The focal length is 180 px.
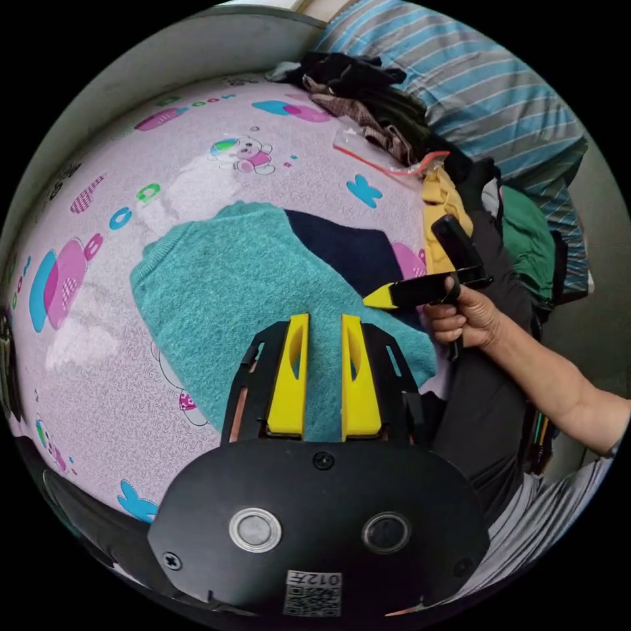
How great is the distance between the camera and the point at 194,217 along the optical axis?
0.22m

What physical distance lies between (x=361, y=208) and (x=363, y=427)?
0.39 m

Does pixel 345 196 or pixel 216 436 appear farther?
pixel 345 196

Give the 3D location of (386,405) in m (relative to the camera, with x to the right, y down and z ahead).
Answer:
(0.030, 0.036, 0.069)

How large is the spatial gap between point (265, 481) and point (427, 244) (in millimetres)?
510

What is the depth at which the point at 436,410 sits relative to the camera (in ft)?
0.97

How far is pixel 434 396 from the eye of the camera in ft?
1.01

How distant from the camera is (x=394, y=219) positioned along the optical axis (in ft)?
1.21

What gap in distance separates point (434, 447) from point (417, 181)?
74.9cm

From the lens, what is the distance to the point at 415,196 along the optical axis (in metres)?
0.44

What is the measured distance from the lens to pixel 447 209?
377 mm

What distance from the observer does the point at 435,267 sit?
0.35 metres

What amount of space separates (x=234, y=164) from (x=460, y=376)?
0.61 metres

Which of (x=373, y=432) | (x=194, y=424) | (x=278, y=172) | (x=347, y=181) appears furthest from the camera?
(x=347, y=181)

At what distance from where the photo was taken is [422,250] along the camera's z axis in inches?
15.21

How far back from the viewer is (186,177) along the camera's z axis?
8.62 inches

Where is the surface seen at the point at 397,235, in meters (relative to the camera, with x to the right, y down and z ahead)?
(0.180, -0.185, 0.359)

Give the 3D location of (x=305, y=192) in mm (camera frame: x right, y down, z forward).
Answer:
(-19, -233, 294)

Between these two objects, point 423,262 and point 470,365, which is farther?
point 423,262

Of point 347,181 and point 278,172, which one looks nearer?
point 278,172

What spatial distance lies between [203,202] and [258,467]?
33.6cm

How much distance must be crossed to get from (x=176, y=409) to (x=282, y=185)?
1.273ft

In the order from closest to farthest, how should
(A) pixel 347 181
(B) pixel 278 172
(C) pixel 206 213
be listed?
1. (C) pixel 206 213
2. (B) pixel 278 172
3. (A) pixel 347 181
